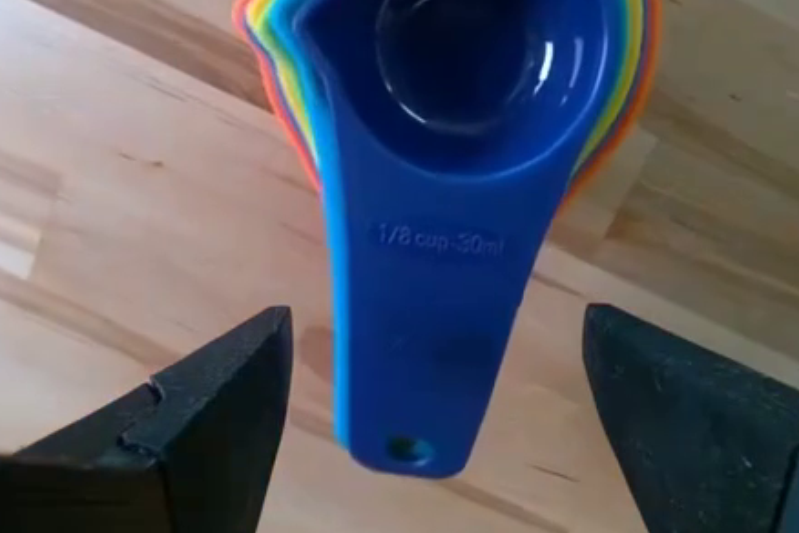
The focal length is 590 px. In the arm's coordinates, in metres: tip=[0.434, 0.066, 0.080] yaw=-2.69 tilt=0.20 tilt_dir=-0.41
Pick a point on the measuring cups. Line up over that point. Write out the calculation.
Measuring cups: at (451, 52)
Going straight down, the gripper lands at: (448, 306)
Offset right in the image ≈ -0.001 m
Offset up in the image ≈ 0.051 m
Image right, in the arm's axes = (cos(yaw), sin(yaw)) = (cos(-2.69), sin(-2.69)) = (-0.900, -0.436)
Image up, in the arm's axes = (-sin(yaw), cos(yaw)) = (0.436, -0.900)
Move = offset right · image right + offset up · image up = -0.001 · (-0.900, -0.436) + 0.051 · (0.436, -0.900) = (0.023, -0.045) m
Target = tip + move = (0.434, 0.066) + (0.023, -0.045) = (0.457, 0.021) m
Distance to move = √(0.023² + (-0.045)²) = 0.051 m
Lined up before moving (within 0.02 m)? 0.051 ≥ 0.02, so no
